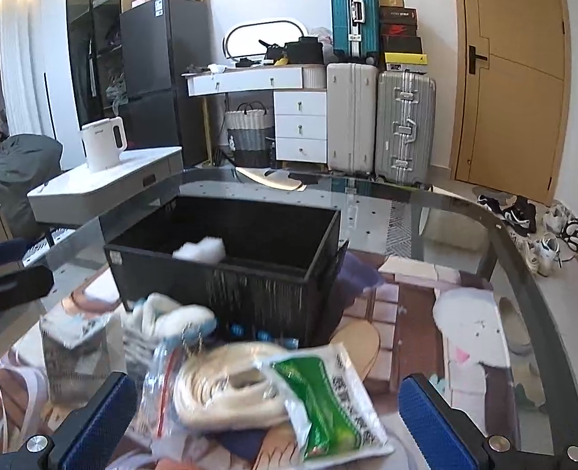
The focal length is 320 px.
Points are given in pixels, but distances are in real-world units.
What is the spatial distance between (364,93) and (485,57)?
1065 millimetres

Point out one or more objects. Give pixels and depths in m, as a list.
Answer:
- green-and-white packet (325, 405): 0.162 m
- box (222, 286): 0.210 m

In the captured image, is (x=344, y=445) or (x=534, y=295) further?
(x=534, y=295)

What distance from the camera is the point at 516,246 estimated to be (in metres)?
0.411

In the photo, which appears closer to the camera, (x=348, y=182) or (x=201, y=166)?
(x=348, y=182)

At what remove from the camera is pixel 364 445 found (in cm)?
15.0

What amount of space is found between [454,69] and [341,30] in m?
0.886

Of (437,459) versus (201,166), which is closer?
(437,459)

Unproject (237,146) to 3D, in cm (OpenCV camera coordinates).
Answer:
(-37.3, -66.6, 229.2)

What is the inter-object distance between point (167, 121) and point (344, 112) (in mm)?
1302

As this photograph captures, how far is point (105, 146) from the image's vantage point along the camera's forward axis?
3.966 ft

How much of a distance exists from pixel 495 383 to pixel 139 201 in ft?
2.026

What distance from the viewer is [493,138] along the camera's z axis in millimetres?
1957

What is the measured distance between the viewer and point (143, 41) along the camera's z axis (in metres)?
1.930

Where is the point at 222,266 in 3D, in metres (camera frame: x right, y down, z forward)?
(-0.044, 0.020, 0.204)

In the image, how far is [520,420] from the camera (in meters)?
0.161

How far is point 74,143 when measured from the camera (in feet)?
8.717

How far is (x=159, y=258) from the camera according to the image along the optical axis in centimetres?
21.9
